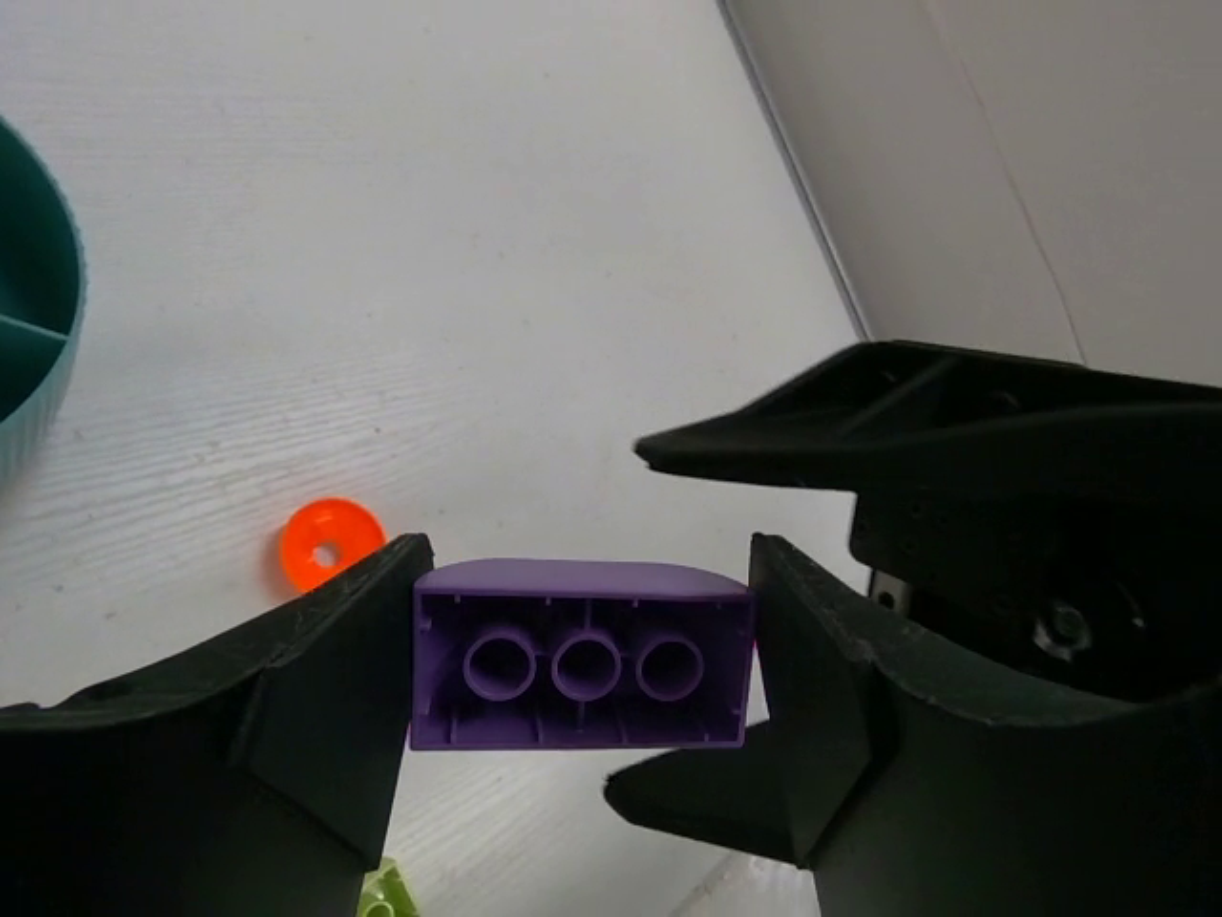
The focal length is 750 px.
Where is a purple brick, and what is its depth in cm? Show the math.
Pixel: (541, 654)
Opposite edges: (415, 655), (751, 655)
Size in the image = 751 - 415 = 336 px
Physical size ≈ 6.1 cm
Distance = focal length * physical size / size in the image = 750 * 6.1 / 336 = 13.6 cm
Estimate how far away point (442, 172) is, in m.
0.452
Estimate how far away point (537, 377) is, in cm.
45.6
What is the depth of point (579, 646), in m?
0.137
